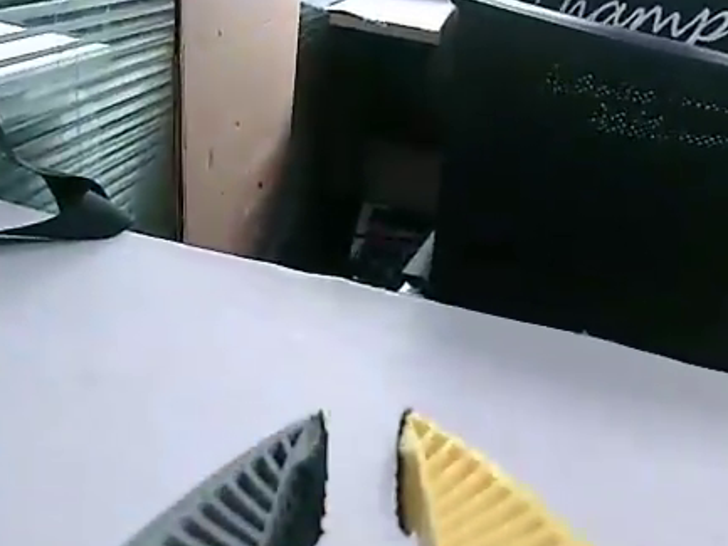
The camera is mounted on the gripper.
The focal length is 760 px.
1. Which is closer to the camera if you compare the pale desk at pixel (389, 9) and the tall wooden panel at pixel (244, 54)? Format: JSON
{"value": "tall wooden panel"}
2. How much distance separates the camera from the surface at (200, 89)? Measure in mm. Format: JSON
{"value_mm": 1114}
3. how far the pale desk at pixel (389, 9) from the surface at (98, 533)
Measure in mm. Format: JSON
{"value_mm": 1633}
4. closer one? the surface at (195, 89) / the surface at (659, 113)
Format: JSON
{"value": "surface at (659, 113)"}
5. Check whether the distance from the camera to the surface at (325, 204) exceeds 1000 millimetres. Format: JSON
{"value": true}
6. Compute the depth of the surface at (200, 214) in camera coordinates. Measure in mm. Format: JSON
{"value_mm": 1193}
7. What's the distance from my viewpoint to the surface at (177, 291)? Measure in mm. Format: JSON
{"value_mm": 474}
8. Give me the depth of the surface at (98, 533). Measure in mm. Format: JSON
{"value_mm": 302}
